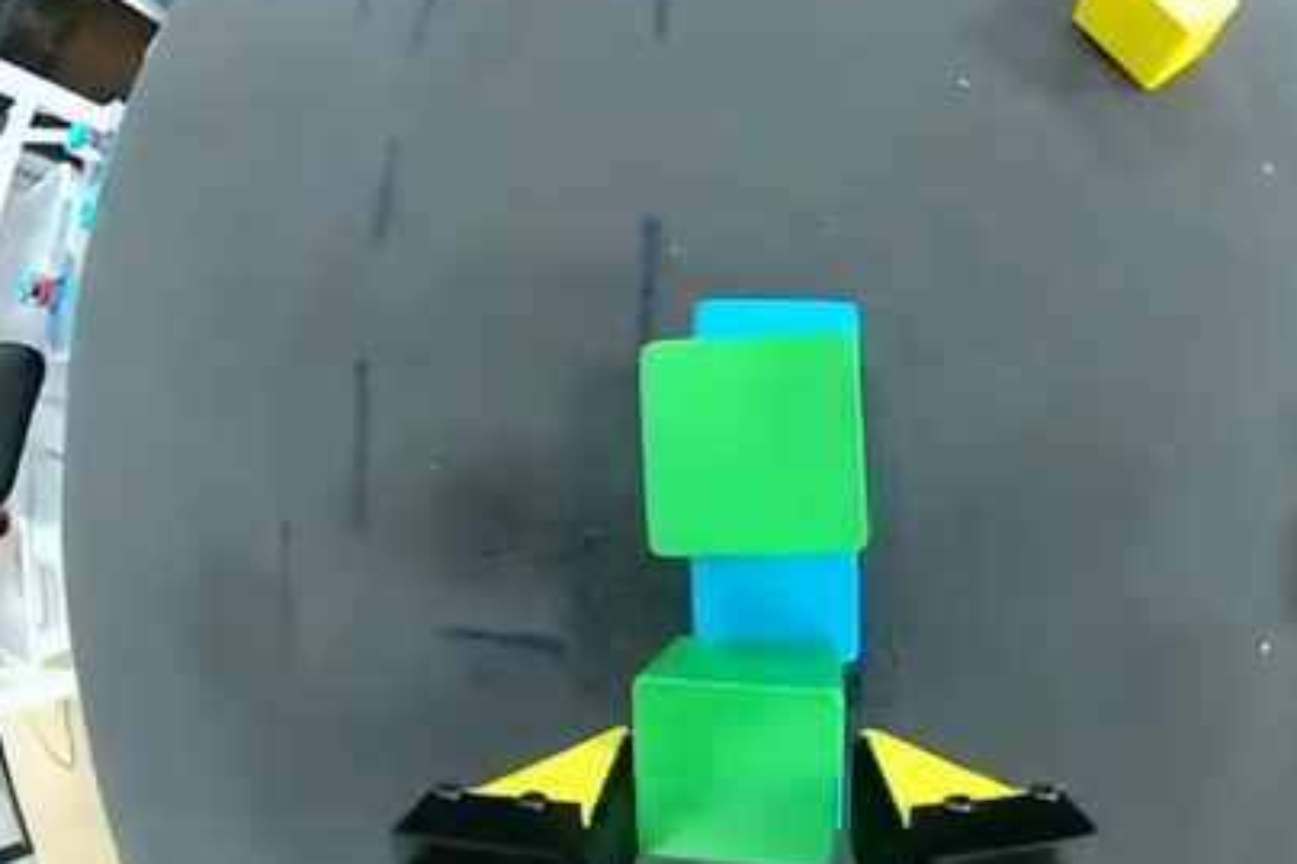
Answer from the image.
- How far apart are the green cube at <752, 419> and the yellow cube at <1157, 4> in real space, point to point in meters?
- 0.144 m.
- Grasp planning: width of the green cube at <752, 419> in meters?
- 0.029 m.
- What's the depth of the yellow cube at <1157, 4> in this frame in meters?
- 0.108 m.
- I'd like the distance from the camera to the green cube at <752, 419>. Measure in meters.
- 0.089 m.
